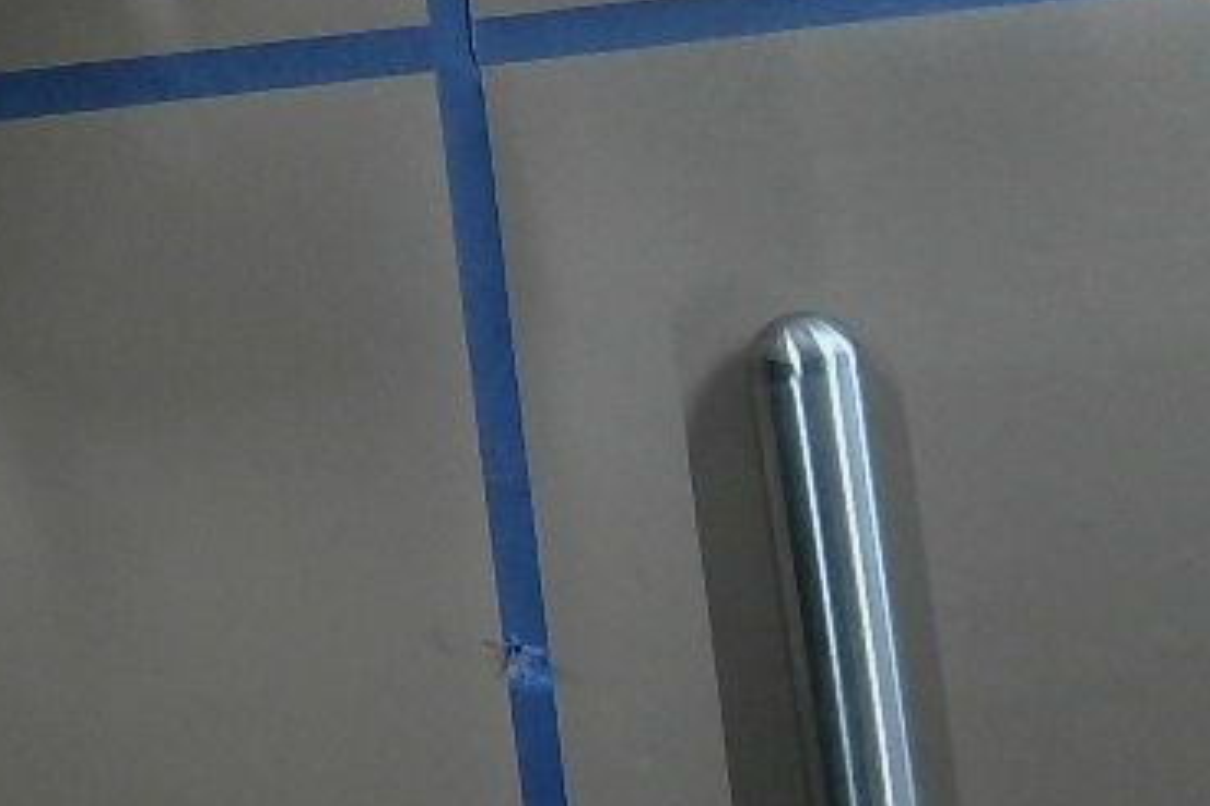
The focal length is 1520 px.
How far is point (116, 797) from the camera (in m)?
0.33
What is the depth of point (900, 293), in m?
0.33
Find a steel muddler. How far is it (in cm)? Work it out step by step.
Location: (860, 722)
Edge pixels: (814, 730), (908, 719)
Span in pixels = sqrt((908 - 814)^2 + (730 - 719)^2) = 95 px
True span ≈ 2.0 cm
Depth = focal length * true span / span in pixels = 1520 * 2.0 / 95 = 32.0 cm
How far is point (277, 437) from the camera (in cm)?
32.3
